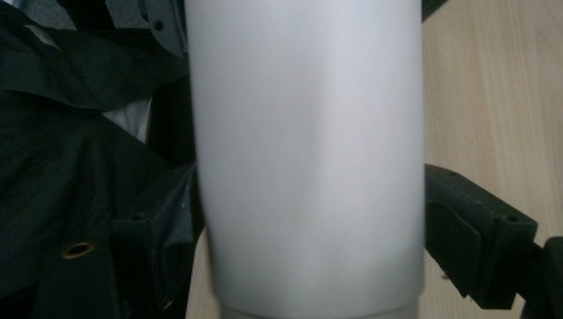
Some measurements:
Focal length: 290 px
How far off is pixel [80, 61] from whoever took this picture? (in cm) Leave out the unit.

28.9

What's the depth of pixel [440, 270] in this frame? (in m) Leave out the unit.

0.169

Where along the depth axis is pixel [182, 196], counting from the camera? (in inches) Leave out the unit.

3.1

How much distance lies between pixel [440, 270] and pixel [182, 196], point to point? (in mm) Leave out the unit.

160

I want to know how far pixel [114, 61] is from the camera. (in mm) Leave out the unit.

301

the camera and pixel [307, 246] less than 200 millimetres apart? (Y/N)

Y.

